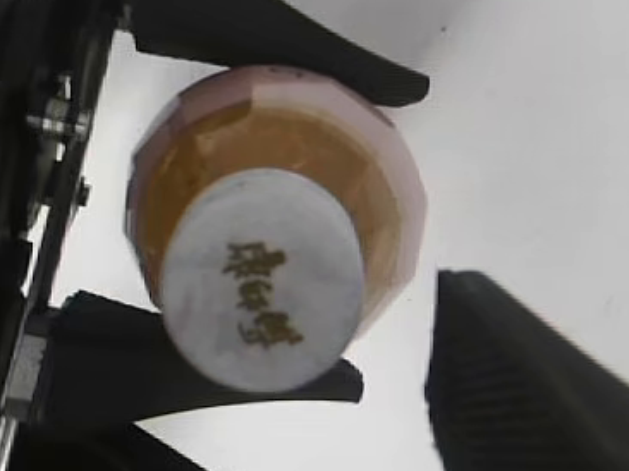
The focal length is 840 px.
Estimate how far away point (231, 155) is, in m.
0.160
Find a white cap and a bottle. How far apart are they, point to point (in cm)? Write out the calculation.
White cap: pixel (263, 270), depth: about 11.9 cm
Bottle: pixel (275, 215), depth: about 11.9 cm
Gap across the image: about 0.8 cm
Depth gap = 11.9 - 11.9 = 0.0 cm
Straight-line distance = sqrt(gap across the image^2 + depth gap^2) = sqrt(0.8^2 + 0.0^2) = 0.8 cm
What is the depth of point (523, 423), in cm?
9.0
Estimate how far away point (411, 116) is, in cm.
32.7
